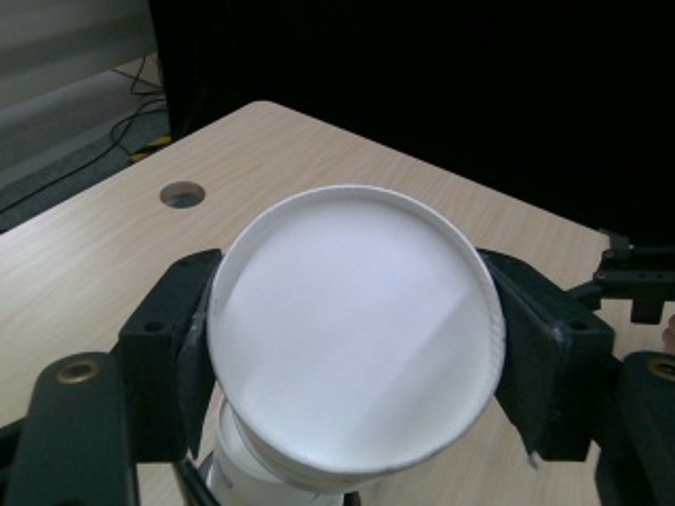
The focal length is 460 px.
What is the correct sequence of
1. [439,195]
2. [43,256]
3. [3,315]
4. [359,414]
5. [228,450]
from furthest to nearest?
[439,195] > [43,256] > [3,315] > [228,450] > [359,414]

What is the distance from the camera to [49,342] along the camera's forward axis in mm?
338

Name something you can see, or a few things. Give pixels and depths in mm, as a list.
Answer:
- cup [351,317]: 76 mm

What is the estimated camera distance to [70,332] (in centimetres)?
34.8

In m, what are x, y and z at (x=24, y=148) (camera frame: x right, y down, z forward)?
(-1.139, -0.381, 1.571)

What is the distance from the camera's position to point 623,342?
0.424m

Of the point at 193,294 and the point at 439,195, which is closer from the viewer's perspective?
the point at 193,294

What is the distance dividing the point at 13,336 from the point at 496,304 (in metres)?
0.384

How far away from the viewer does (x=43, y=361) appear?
1.071 feet

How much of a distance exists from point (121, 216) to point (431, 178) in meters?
0.364

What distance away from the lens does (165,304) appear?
0.073 metres

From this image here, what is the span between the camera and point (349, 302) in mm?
77

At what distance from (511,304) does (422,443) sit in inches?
1.13

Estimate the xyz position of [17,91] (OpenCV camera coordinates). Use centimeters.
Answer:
(-96.4, -48.8, 130.0)

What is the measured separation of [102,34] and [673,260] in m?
1.684

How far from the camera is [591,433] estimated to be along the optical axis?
0.240 feet

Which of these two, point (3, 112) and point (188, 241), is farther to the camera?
point (3, 112)

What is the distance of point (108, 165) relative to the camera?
5.292 ft
